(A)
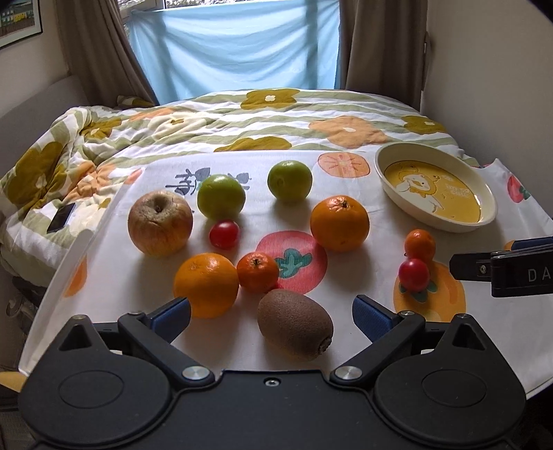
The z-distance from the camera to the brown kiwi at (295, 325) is 17 centimetres.
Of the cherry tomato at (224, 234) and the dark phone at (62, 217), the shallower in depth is the cherry tomato.
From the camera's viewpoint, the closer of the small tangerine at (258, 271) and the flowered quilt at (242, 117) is the small tangerine.
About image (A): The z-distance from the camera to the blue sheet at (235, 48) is 129 centimetres.
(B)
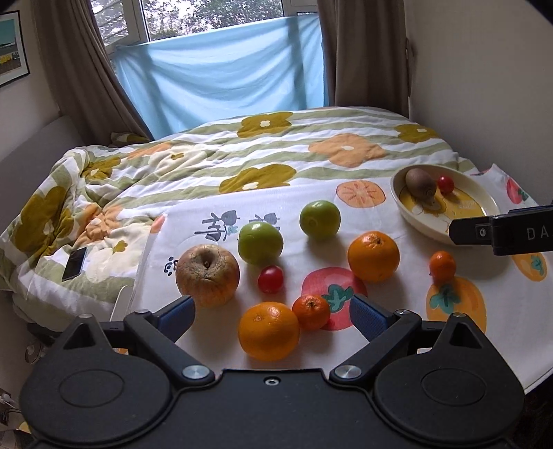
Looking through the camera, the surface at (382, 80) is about 124 centimetres away.
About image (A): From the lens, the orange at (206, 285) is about 19 centimetres away.
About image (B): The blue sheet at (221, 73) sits 131 centimetres from the camera.
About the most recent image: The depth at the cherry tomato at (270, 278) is 28 centimetres.
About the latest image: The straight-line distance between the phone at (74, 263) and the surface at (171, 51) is 132 centimetres.
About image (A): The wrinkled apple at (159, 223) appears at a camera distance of 23 centimetres.
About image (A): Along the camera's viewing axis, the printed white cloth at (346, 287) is 23 centimetres out.
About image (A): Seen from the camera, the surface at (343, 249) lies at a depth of 25 centimetres.
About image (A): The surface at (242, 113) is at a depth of 104 centimetres.
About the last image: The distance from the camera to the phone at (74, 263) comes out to 64 centimetres.
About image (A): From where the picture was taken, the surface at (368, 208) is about 31 centimetres away.
